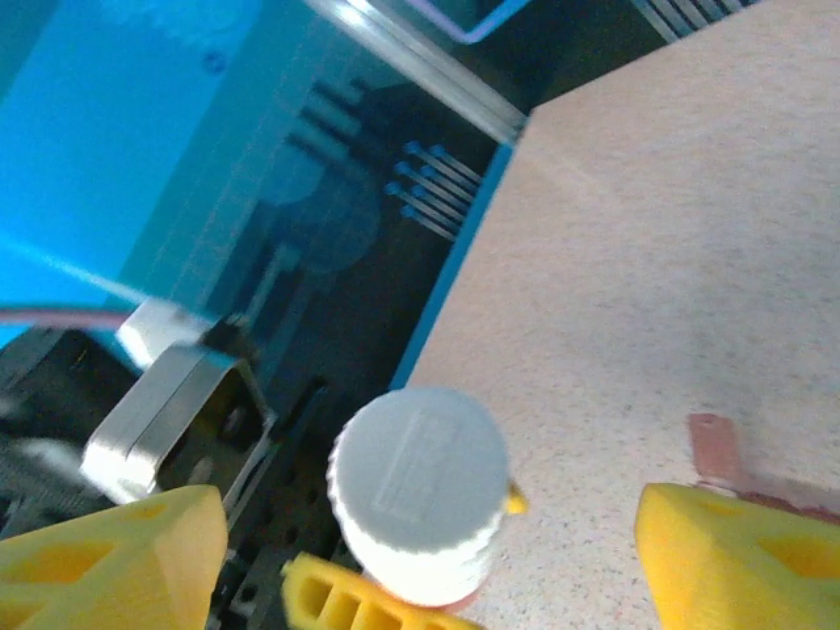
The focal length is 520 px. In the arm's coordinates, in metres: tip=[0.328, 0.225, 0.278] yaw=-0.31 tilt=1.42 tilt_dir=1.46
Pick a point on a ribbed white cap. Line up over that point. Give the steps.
Ribbed white cap: pixel (418, 475)
Where the gripper would land: right of the image
Gap right in the image: about -0.015 m
Gap up in the image: about 0.017 m
Image right, in the arm's axes = (cos(yaw), sin(yaw)) = (cos(-0.31), sin(-0.31)) = (0.952, -0.305)
Image up, in the arm's axes = (-sin(yaw), cos(yaw)) = (0.305, 0.952)
Move = gap right * image right + gap up * image up = -0.015 * (0.952, -0.305) + 0.017 * (0.305, 0.952) = (-0.009, 0.021) m
Target = tip + move = (0.328, 0.225) + (-0.009, 0.021) = (0.319, 0.246) m
Length of the move = sqrt((-0.009)^2 + 0.021^2) = 0.023 m
Lined up already (within 0.02 m)? 0.023 >= 0.02, so no
